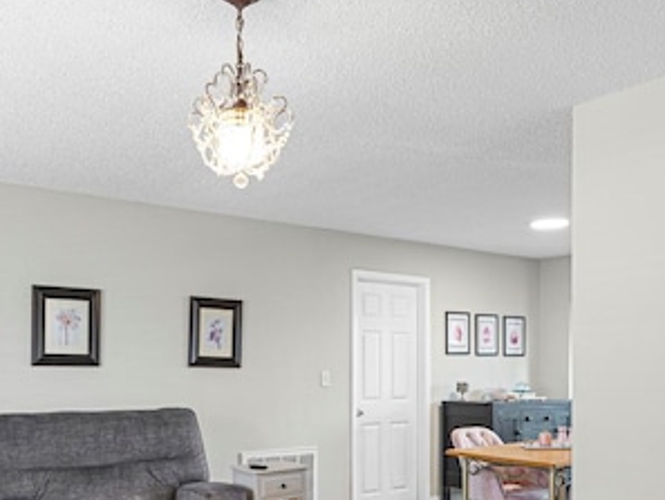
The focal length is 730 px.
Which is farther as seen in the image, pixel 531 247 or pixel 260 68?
pixel 531 247

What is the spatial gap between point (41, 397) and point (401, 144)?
2659mm

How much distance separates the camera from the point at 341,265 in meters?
6.05

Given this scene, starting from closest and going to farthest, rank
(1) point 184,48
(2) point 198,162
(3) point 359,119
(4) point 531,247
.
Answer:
(1) point 184,48 → (3) point 359,119 → (2) point 198,162 → (4) point 531,247

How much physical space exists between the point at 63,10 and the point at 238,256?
311cm

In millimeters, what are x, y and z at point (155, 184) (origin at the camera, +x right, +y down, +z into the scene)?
(-1086, -376, 4594)

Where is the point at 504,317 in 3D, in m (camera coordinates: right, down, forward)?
(1.71, 0.69, 7.30)

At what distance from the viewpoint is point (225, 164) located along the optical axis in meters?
2.18

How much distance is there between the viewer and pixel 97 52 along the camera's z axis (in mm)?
2768

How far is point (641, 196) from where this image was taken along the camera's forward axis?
298 cm

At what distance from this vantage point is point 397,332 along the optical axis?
21.1 ft

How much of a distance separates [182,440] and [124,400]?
25.3 inches

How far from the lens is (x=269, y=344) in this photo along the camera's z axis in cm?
554

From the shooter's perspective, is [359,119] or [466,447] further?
[466,447]

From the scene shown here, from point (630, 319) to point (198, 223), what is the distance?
10.5 feet

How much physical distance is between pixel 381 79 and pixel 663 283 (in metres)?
1.35

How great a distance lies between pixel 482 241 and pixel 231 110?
472 cm

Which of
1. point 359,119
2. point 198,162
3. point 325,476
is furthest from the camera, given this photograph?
point 325,476

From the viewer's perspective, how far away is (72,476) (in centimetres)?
389

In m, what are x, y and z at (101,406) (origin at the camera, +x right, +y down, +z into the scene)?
(-1.50, 1.02, 4.65)

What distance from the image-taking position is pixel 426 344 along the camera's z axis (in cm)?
659

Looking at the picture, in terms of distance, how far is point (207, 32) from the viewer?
8.56ft

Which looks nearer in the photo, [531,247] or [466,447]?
[466,447]
